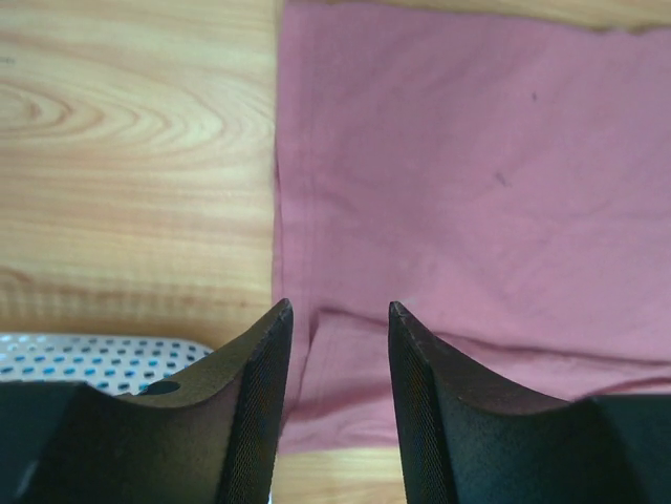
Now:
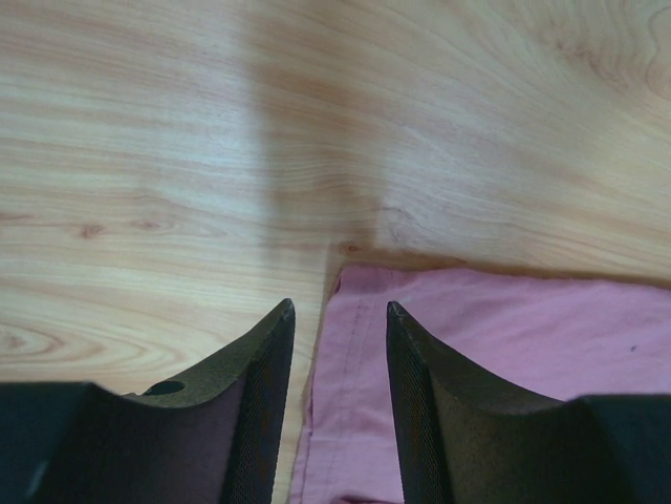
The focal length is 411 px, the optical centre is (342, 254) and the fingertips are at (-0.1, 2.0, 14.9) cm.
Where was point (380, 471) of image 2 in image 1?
[349, 271]
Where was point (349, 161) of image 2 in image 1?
out of view
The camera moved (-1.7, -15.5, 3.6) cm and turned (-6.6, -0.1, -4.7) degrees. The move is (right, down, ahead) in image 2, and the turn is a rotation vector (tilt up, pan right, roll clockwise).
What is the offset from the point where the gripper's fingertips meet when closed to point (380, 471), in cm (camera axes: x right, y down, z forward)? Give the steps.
In image 1: (349, 271)
Lens distortion: small
With the camera's turn undone = (349, 271) rotated by (6.6, 0.1, 4.7) degrees = (350, 224)
Parallax in y = 224 - 471 = -247 px
Pixels from centre = 224 - 254 = -30 px
Depth = (focal length * move down - pixels from centre * move ahead) / parallax = (411 * (-15.5) - (-30) * 3.6) / (-247) = (-6370.5 - (-108)) / (-247) = -6262.5 / (-247) = 25.4 cm
Right of the camera = (x - centre x) * depth / focal length = (380 - 342) * 25.4 / 411 = 2.3 cm
Down from the camera = (y - centre y) * depth / focal length = (471 - 254) * 25.4 / 411 = 13.4 cm
Offset = (right, down, depth) - fingertips = (2.3, 13.4, 25.4) - (-0.1, 2.0, 14.9) = (2.4, 11.4, 10.5) cm
If I closed now, would that point be between the fingertips? no
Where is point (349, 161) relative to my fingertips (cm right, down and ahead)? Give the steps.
In image 1: out of view, so can't triangulate
Depth: about 14.0 cm
Right of the camera = (x - centre x) * depth / focal length = (349 - 342) * 14.0 / 411 = 0.2 cm
Down from the camera = (y - centre y) * depth / focal length = (161 - 254) * 14.0 / 411 = -3.2 cm
Offset = (right, down, depth) - fingertips = (0.2, -3.2, 14.0) - (-0.1, 2.0, 14.9) = (0.3, -5.2, -0.9) cm
If I closed now, would that point be between the fingertips? no
